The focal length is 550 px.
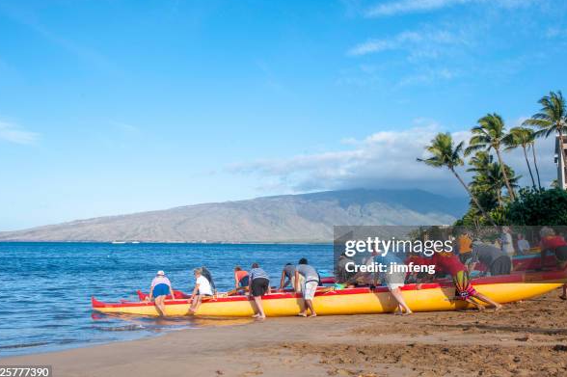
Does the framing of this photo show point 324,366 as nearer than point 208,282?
Yes

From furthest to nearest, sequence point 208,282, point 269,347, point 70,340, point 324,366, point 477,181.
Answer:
point 477,181
point 208,282
point 70,340
point 269,347
point 324,366

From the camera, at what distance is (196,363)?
25.9 feet

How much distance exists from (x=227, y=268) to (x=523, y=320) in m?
39.6

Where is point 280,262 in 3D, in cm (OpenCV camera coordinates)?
(-40, 867, 6417)

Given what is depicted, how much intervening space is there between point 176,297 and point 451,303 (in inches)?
300

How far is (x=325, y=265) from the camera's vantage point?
183 ft

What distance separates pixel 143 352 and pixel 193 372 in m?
2.34

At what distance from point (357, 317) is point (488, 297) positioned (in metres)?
3.15

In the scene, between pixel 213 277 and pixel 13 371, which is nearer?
pixel 13 371

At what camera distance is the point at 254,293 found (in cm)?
1413

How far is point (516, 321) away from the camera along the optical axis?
1060cm

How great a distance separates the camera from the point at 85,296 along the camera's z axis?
21.9 m

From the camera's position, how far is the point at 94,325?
1373 centimetres

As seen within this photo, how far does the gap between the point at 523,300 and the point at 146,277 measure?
2679 cm

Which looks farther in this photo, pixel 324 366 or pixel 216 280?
pixel 216 280

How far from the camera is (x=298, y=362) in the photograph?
25.1 ft

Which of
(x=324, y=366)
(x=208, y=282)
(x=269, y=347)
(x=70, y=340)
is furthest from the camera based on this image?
(x=208, y=282)

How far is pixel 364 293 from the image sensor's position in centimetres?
1369

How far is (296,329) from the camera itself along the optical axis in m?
11.7

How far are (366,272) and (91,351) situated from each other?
7.49 meters

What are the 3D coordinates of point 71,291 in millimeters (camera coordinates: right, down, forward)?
(-9233, 4502, 23928)

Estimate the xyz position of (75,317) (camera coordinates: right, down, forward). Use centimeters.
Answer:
(-580, 361, 1532)
